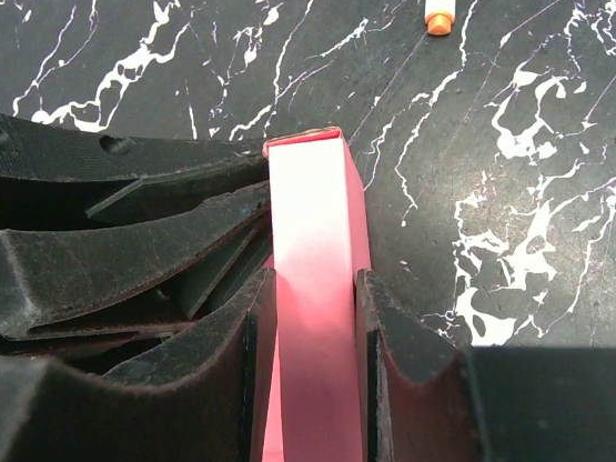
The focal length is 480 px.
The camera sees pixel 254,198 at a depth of 0.163 meters.
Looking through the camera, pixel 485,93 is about 0.210 meters away.
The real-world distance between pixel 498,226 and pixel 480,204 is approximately 0.012 meters.
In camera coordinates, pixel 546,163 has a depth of 0.202 meters.
